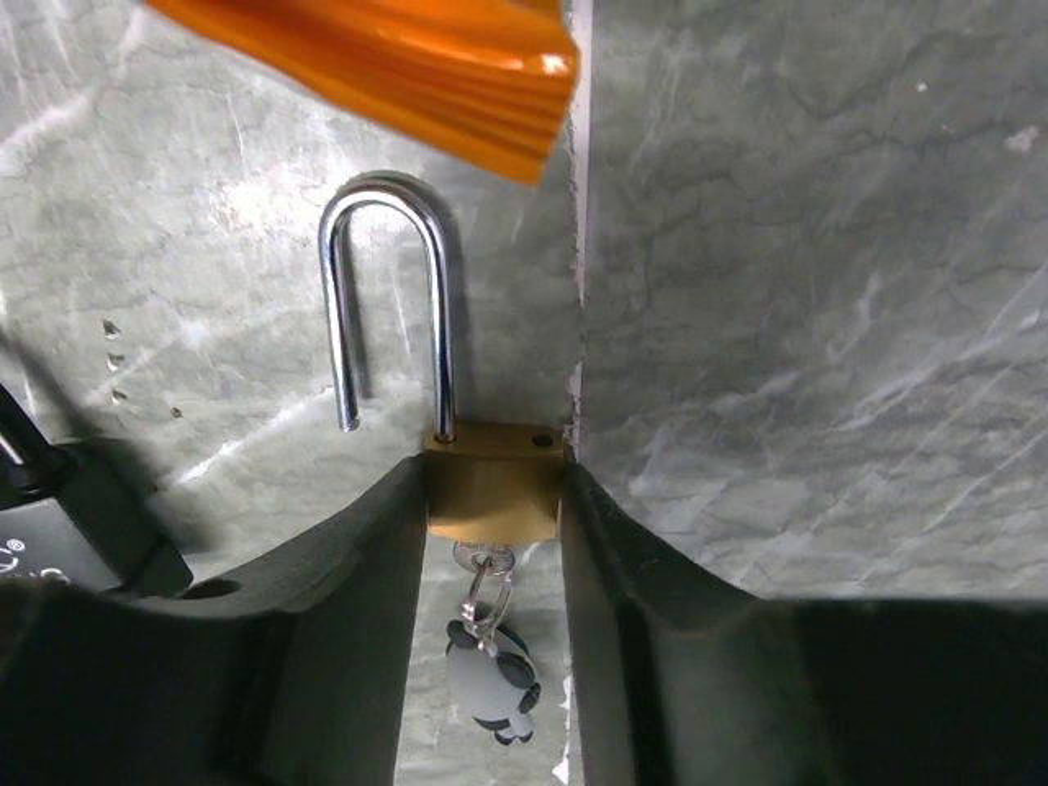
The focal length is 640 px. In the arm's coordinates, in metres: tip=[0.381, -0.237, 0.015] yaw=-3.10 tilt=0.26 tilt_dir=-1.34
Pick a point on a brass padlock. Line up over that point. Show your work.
Brass padlock: at (493, 474)
Spot straight below the gripper: (496, 473)
Offset right in the image: about 0.000 m
Offset up in the image: about 0.009 m
Image right, in the arm's axes = (cos(yaw), sin(yaw)) = (cos(-3.10), sin(-3.10)) = (-0.999, -0.042)
Image up, in the arm's axes = (-sin(yaw), cos(yaw)) = (0.042, -0.999)
Move = offset right * image right + offset up * image up = 0.000 * (-0.999, -0.042) + 0.009 * (0.042, -0.999) = (0.000, -0.009) m
Goal = tip + move = (0.381, -0.237) + (0.000, -0.009) = (0.381, -0.246) m
Length of the move = sqrt(0.000^2 + (-0.009)^2) = 0.009 m
Lined up already (within 0.02 m)? 0.009 < 0.02, so yes
